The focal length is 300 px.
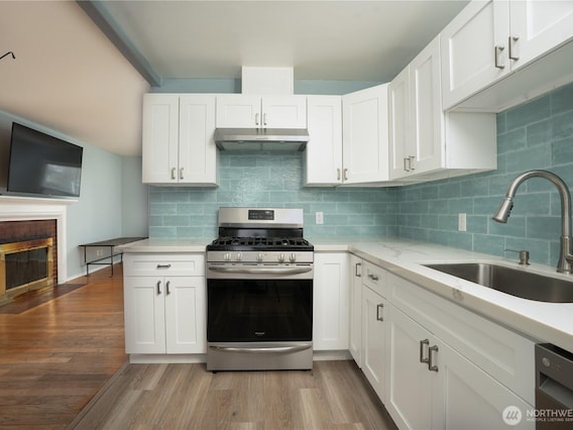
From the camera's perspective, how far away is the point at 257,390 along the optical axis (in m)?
1.95

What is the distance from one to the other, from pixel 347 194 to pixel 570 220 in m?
1.75

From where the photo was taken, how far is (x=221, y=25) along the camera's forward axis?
2.11m

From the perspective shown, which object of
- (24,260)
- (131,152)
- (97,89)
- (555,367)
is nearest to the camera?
(555,367)

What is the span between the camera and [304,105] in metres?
2.55

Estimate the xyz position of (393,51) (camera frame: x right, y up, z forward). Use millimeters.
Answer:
(876, 1336, 2511)

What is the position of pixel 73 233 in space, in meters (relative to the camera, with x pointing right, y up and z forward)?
(-3.70, -0.32, 5.03)

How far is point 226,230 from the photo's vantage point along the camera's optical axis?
270cm

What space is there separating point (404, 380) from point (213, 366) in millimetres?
1335

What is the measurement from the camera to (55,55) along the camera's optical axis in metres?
2.42

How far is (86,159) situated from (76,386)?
15.3ft

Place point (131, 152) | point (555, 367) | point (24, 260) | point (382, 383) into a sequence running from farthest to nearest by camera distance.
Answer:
point (131, 152) → point (24, 260) → point (382, 383) → point (555, 367)

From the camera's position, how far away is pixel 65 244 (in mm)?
4762

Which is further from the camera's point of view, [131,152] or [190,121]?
[131,152]

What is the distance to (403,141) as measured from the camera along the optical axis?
82.4 inches

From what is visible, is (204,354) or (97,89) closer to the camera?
(204,354)

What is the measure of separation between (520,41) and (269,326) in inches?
79.7

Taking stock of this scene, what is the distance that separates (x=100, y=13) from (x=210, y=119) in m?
0.96

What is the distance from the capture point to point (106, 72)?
277 cm

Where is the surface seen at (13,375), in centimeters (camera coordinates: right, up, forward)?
(-195, -115, 205)

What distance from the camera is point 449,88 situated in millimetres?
1568

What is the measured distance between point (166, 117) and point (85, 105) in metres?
1.98
